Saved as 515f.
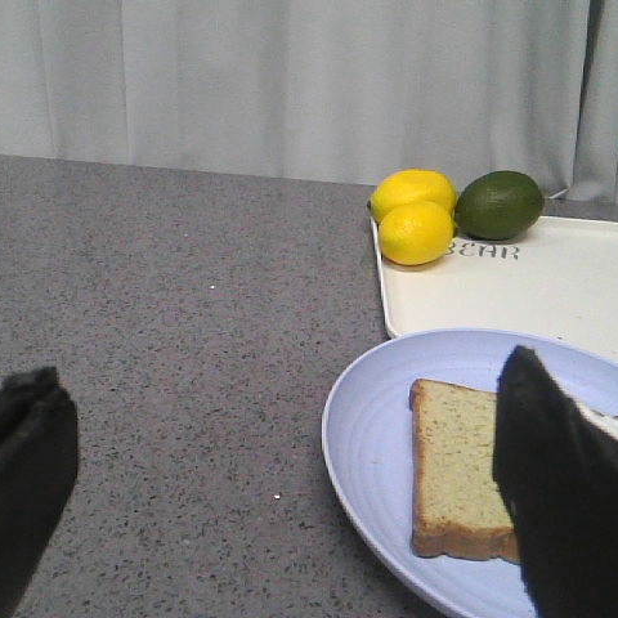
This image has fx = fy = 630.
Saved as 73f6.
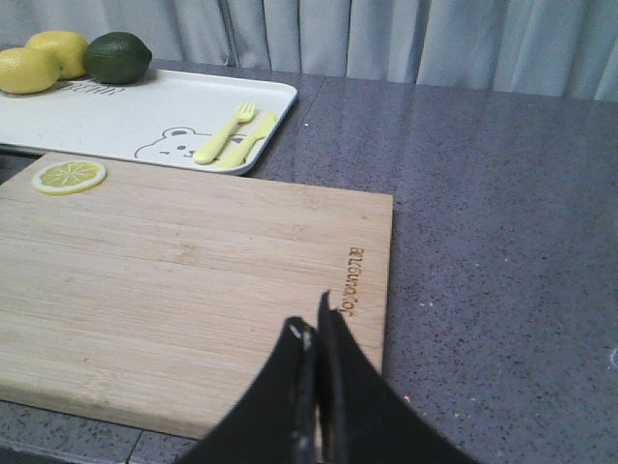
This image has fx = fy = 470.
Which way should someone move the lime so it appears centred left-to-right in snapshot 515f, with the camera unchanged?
left

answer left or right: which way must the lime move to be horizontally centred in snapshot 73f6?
right

